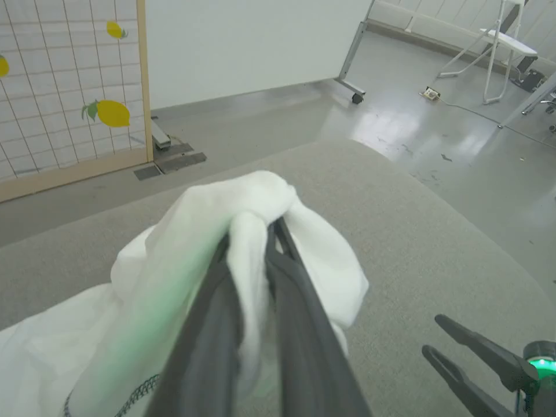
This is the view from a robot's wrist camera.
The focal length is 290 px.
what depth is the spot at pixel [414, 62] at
Maybe 2.371 metres.
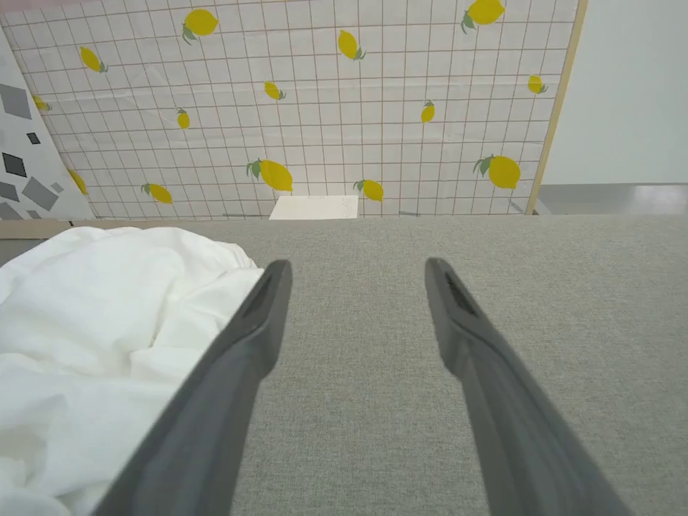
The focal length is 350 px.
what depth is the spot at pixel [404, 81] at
Maybe 0.775 metres.
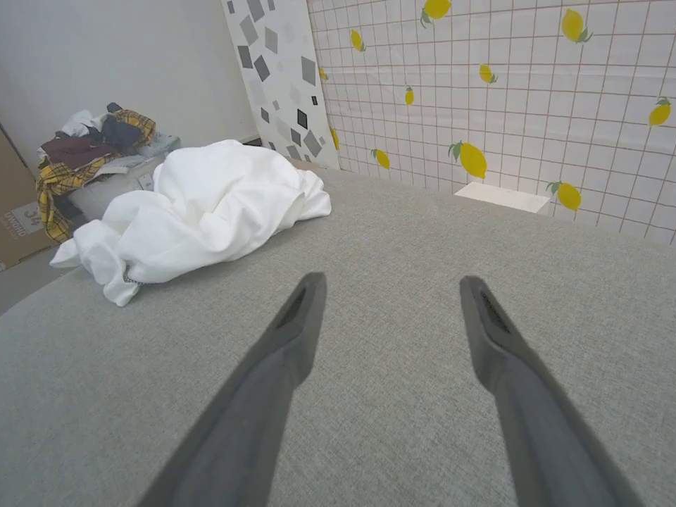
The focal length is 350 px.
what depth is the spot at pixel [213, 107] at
Maybe 1.927 metres.
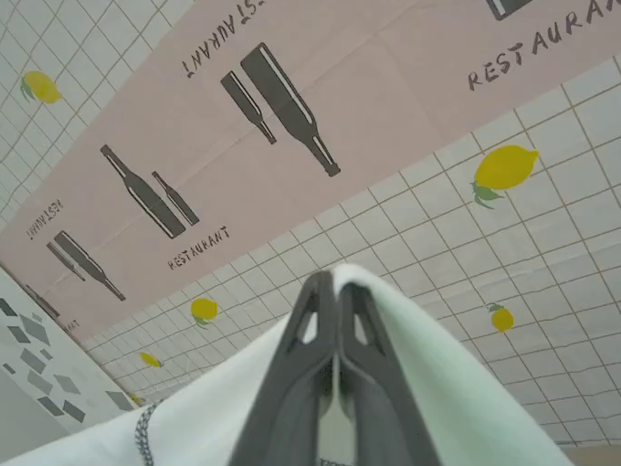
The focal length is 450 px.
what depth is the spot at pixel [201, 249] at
Maybe 0.786 metres.
